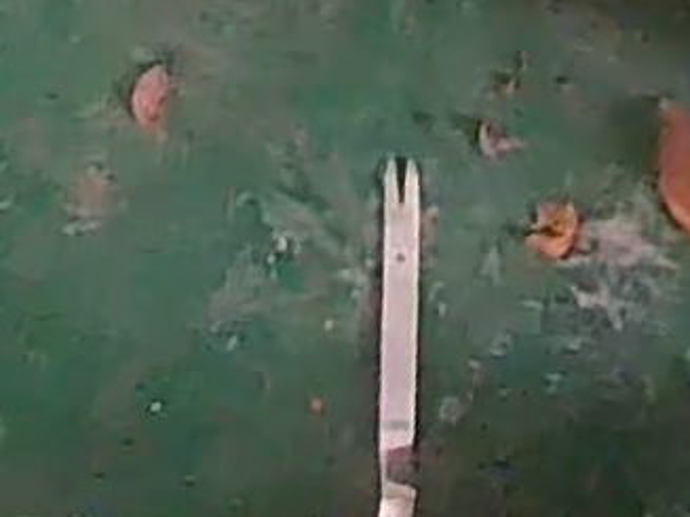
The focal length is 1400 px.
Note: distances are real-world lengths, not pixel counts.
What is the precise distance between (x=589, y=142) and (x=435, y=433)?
0.661 ft

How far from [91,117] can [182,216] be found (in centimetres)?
9.5

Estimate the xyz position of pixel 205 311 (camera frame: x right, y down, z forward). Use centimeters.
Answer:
(-9.0, 3.4, 90.2)

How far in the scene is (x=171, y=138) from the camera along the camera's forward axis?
923 mm

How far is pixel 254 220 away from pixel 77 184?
129 mm

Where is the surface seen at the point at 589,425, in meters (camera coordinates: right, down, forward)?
(0.147, 0.100, 0.846)

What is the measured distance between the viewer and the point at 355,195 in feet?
2.905

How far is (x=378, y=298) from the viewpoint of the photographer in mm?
876

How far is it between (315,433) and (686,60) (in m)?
0.321

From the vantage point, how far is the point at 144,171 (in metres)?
0.925

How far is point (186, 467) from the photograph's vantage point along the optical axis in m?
0.890

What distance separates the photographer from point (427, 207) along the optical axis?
0.877 meters

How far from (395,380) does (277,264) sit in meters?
0.108

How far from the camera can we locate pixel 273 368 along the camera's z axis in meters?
0.885

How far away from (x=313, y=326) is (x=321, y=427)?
0.210 feet

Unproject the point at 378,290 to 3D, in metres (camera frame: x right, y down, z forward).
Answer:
(0.021, 0.020, 0.878)

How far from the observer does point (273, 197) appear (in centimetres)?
90.1

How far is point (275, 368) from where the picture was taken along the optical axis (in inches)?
34.84
